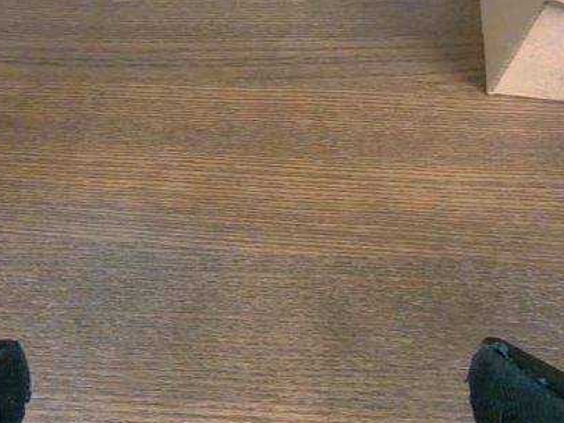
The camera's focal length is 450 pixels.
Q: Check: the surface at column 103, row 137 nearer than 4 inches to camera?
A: no
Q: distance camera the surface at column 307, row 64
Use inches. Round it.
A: around 10 inches
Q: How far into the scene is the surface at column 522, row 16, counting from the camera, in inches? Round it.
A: around 8 inches
